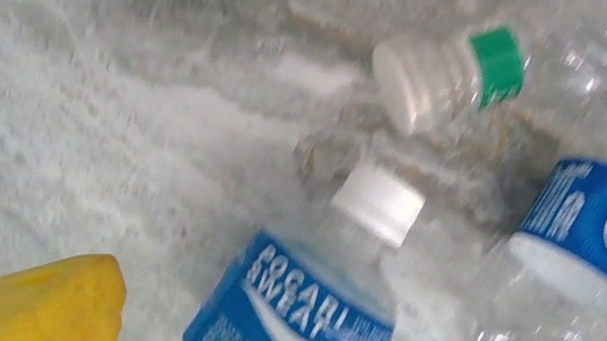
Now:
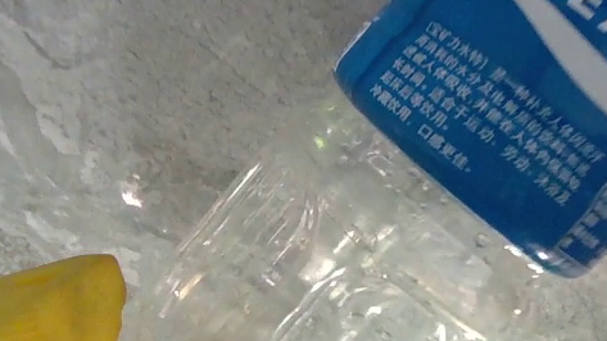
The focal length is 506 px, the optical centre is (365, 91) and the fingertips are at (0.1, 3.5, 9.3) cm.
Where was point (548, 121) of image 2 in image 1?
out of view
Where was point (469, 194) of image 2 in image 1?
out of view
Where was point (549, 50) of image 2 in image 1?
[266, 332]
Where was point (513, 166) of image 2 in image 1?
out of view
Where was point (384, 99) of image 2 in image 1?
out of view
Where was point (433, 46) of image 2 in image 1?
[221, 328]
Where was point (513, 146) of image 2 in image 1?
out of view
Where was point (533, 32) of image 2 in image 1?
[259, 324]
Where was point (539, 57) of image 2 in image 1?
[263, 335]
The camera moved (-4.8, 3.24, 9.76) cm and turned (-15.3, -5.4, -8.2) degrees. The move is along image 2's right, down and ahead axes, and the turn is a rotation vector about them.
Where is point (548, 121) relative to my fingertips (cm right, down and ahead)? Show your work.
Match in image 1: out of view, so can't triangulate
Depth ≈ 7.3 cm
Right of the camera = (x - centre x) * depth / focal length = (548 - 365) * 7.3 / 506 = 2.6 cm
Down from the camera = (y - centre y) * depth / focal length = (121 - 91) * 7.3 / 506 = 0.4 cm
From the fingertips = (right, down, depth) - fingertips = (2.6, 0.4, 7.3) - (0.1, 3.5, 9.3) = (2.5, -3.1, -2.0) cm
Would the fingertips close on that exact spot? no
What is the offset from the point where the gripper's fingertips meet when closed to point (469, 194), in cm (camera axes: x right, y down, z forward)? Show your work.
Match in image 1: out of view, so can't triangulate
Depth ≈ 7.6 cm
Right of the camera = (x - centre x) * depth / focal length = (469 - 365) * 7.6 / 506 = 1.6 cm
Down from the camera = (y - centre y) * depth / focal length = (194 - 91) * 7.6 / 506 = 1.5 cm
From the fingertips = (right, down, depth) - fingertips = (1.6, 1.5, 7.6) - (0.1, 3.5, 9.3) = (1.5, -2.0, -1.7) cm
Would the fingertips close on that exact spot? no
